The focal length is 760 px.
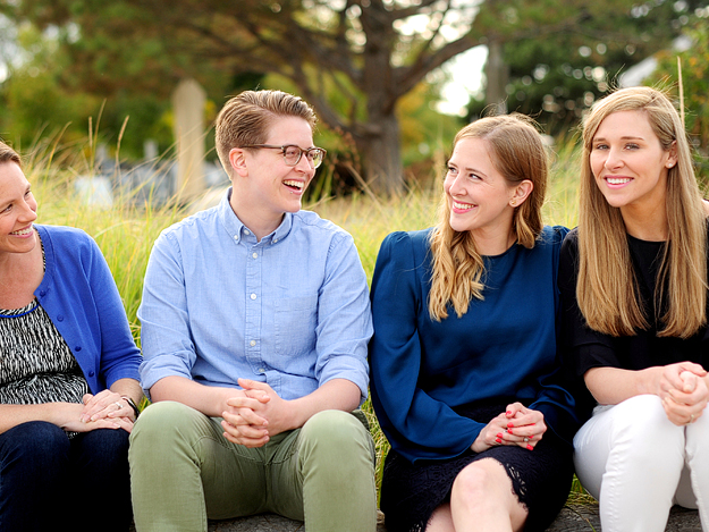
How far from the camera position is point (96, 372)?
231 cm

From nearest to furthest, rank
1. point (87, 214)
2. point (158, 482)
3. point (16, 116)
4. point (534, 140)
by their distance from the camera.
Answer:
point (158, 482) → point (534, 140) → point (87, 214) → point (16, 116)

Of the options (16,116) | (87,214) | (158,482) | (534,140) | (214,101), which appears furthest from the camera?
(16,116)

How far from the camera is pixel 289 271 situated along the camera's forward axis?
7.68 feet

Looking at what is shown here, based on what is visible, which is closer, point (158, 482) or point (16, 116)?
point (158, 482)

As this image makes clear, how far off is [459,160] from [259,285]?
2.36 ft

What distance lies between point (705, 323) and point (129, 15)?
933 centimetres

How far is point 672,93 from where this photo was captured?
464 centimetres

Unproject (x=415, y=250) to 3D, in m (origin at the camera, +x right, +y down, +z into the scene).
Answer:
(0.19, -0.05, 2.39)

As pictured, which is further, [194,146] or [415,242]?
[194,146]

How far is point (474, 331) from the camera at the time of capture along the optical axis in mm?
2296

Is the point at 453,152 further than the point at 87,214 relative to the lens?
No

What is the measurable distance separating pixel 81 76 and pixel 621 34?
8.16 m

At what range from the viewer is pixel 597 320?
2.24 meters

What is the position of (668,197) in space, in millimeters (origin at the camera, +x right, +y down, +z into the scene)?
(947, -206, 2323)

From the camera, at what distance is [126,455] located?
2.04m

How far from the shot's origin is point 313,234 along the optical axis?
241 cm

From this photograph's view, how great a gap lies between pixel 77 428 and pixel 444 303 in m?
1.11

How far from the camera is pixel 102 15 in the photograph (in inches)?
391

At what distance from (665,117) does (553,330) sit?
2.34 feet

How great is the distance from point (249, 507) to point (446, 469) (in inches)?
22.6

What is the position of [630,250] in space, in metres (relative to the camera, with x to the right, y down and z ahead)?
(0.85, -0.05, 2.37)

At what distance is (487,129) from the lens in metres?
2.33
